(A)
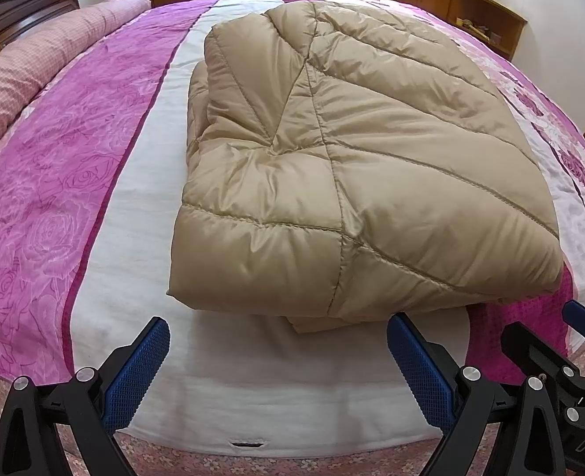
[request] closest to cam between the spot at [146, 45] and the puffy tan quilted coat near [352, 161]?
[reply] puffy tan quilted coat near [352, 161]
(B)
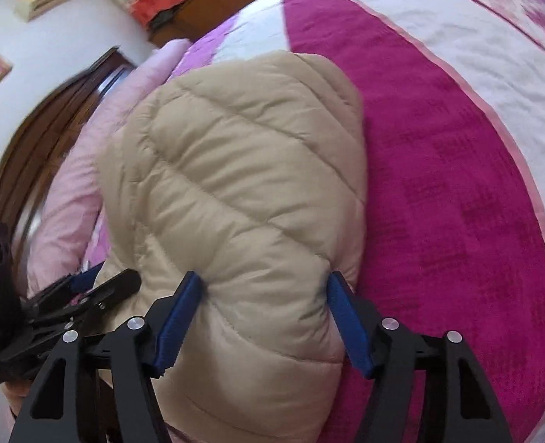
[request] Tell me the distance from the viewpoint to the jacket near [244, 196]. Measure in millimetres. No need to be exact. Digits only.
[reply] 118
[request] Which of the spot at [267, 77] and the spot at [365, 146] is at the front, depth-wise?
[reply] spot at [267, 77]
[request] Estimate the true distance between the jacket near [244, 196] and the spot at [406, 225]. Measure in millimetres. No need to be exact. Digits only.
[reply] 124
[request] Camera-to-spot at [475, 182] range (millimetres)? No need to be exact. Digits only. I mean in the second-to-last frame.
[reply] 98
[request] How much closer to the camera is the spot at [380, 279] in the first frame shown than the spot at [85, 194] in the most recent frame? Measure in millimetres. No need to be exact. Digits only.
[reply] 529
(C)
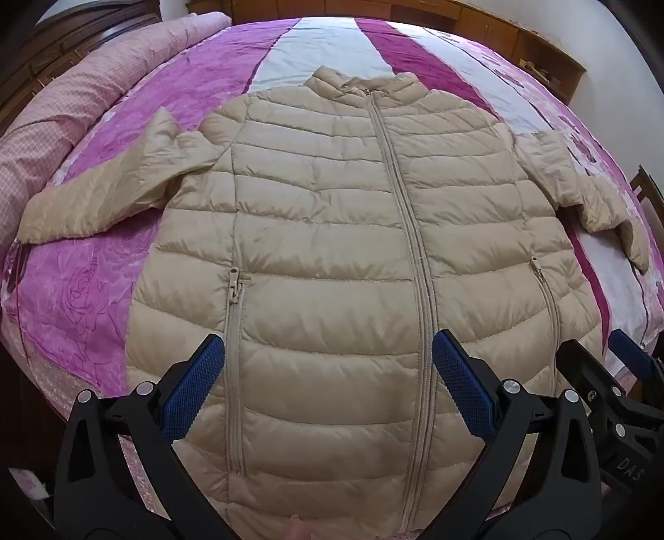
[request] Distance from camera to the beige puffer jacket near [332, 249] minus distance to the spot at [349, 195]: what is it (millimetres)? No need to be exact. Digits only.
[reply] -32
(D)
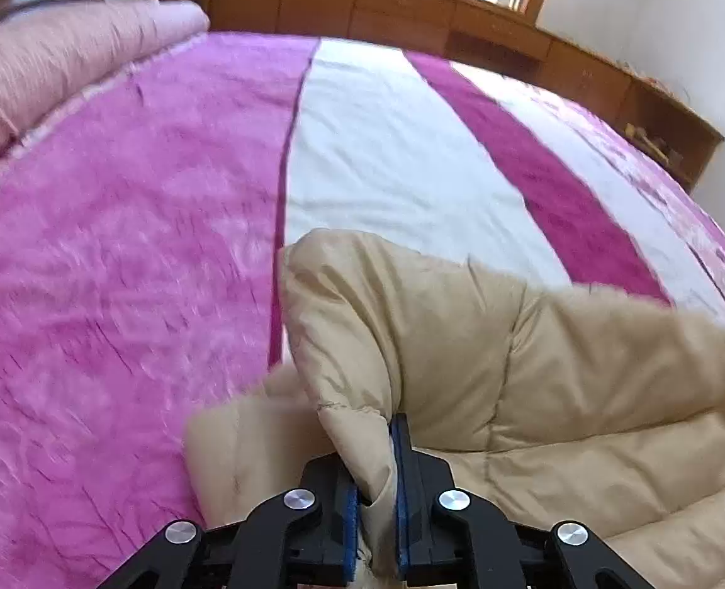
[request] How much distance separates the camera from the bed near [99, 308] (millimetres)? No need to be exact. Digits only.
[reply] 226
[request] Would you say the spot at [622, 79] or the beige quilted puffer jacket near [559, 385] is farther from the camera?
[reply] spot at [622, 79]
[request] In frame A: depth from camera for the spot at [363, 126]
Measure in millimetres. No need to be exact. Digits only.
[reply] 119
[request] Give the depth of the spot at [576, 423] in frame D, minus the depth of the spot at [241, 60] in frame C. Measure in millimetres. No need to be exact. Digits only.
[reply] -305
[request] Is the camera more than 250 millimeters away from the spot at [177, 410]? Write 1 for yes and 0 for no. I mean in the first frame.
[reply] 0
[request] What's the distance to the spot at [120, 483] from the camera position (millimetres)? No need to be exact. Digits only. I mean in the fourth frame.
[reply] 150
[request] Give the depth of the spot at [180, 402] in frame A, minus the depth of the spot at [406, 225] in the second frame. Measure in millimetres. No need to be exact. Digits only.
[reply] -24
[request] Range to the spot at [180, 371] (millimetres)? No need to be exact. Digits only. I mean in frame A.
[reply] 144
